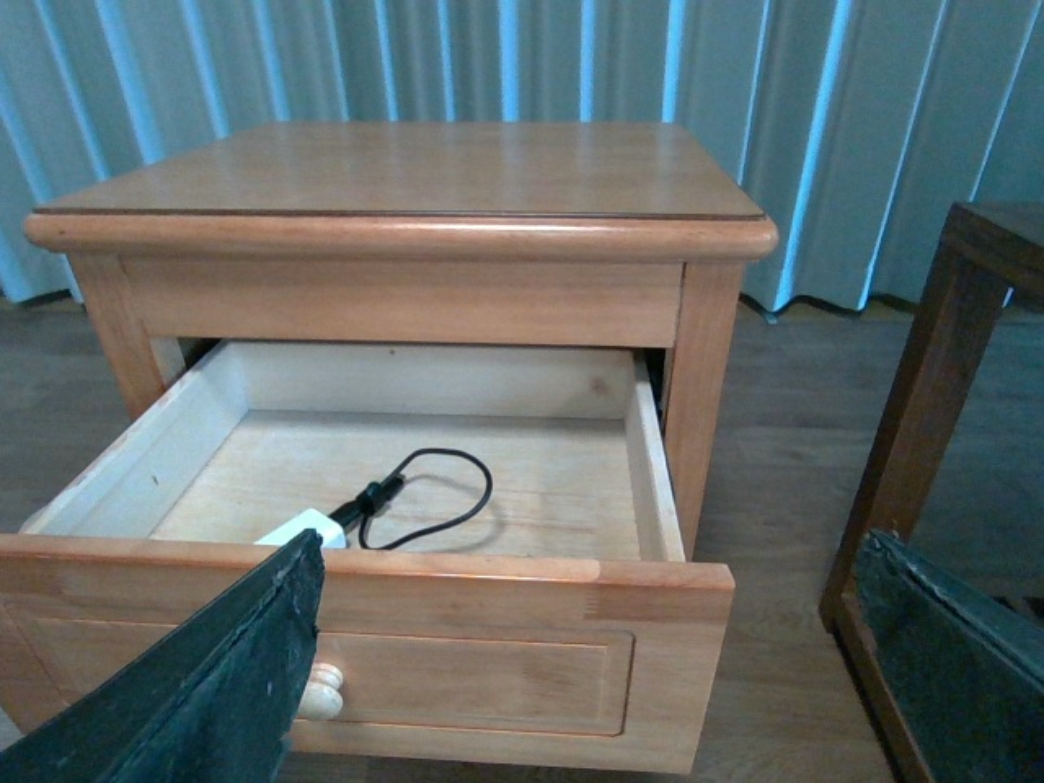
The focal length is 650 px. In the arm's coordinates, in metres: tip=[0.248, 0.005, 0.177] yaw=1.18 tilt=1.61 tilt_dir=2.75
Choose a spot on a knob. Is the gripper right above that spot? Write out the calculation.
Knob: at (328, 694)
Going straight down, the gripper lands: below the picture
Offset right in the picture ≈ -0.102 m
Offset up in the picture ≈ 0.119 m
Picture right, in the arm's axes = (cos(yaw), sin(yaw)) = (cos(1.18), sin(1.18)) = (0.381, 0.925)
Picture up, in the arm's axes = (-sin(yaw), cos(yaw)) = (-0.925, 0.381)
Move = offset right × picture right + offset up × picture up = -0.102 × (0.381, 0.925) + 0.119 × (-0.925, 0.381) = (-0.149, -0.049) m
Goal = tip + move = (0.248, 0.005) + (-0.149, -0.049) = (0.099, -0.044) m
Length of the move = √((-0.149)² + (-0.049)²) = 0.157 m
Lined up (within 0.02 m)? 0.157 ≥ 0.02, so no
